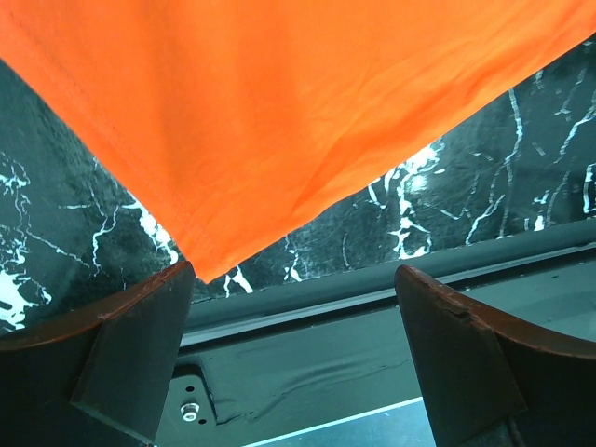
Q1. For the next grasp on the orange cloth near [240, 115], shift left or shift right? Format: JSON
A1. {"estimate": "left"}

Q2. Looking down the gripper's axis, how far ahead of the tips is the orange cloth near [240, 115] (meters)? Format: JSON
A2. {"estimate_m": 0.084}

